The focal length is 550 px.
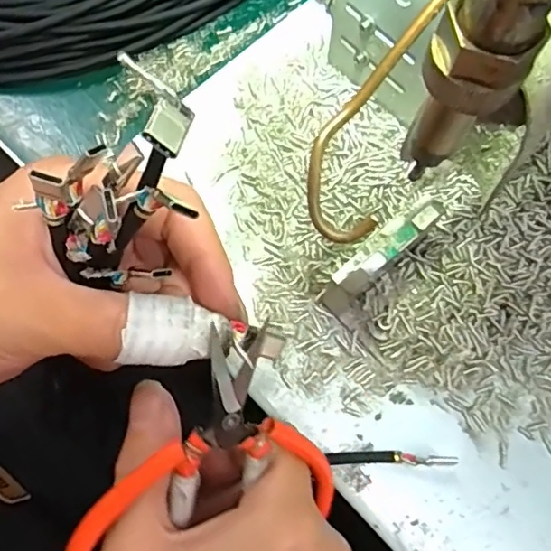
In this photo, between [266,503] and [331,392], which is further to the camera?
[331,392]

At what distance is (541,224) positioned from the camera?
0.237m

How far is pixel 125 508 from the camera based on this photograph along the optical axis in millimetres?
163

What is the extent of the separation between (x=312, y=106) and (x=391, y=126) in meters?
0.038

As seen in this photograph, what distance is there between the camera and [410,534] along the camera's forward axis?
0.208 metres

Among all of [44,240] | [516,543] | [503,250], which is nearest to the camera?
[44,240]

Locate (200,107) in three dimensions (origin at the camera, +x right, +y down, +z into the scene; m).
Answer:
(-0.035, -0.079, 0.258)

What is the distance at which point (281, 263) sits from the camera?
23.7 centimetres

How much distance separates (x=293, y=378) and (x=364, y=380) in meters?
0.029

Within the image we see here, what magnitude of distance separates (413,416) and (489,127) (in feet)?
0.379

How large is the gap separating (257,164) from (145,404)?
0.122 meters

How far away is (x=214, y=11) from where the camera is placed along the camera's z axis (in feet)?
0.939

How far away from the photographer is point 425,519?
20.9 centimetres

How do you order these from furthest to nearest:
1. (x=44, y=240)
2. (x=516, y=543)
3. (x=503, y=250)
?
1. (x=503, y=250)
2. (x=516, y=543)
3. (x=44, y=240)

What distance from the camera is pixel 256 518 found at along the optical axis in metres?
0.169

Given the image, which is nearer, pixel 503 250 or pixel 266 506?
pixel 266 506

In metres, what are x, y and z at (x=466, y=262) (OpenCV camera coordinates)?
(0.079, -0.005, 0.228)

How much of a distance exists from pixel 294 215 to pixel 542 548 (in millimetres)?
162

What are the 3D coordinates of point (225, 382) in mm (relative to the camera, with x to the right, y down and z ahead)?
(-15, 31, 160)

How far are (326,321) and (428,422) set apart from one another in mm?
57

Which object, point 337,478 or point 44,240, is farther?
point 337,478

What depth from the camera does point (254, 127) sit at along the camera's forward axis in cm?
25.5

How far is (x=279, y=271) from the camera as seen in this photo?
0.236 m
